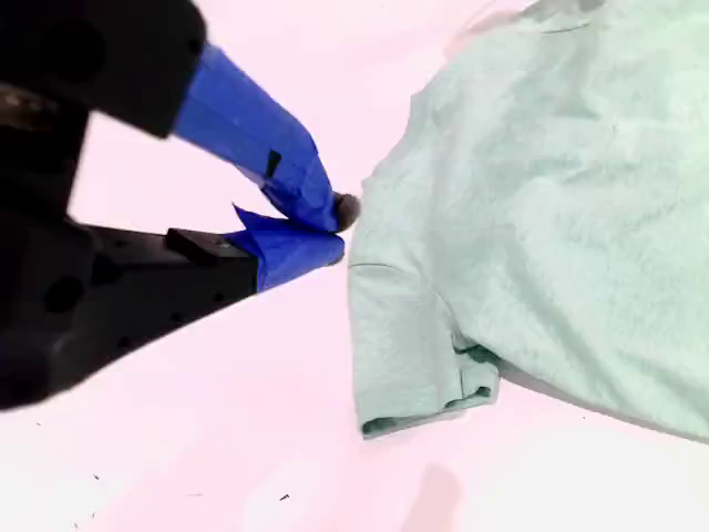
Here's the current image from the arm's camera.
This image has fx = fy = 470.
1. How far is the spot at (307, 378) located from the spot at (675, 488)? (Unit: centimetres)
approximately 13.7 centimetres
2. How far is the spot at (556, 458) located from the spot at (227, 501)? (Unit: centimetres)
approximately 13.9 centimetres
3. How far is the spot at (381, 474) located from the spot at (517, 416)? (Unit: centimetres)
approximately 5.5 centimetres
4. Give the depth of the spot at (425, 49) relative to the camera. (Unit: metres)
approximately 0.266 metres
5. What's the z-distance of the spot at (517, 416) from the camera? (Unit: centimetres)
approximately 15.7 centimetres
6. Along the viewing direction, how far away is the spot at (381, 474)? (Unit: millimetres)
approximately 172 millimetres
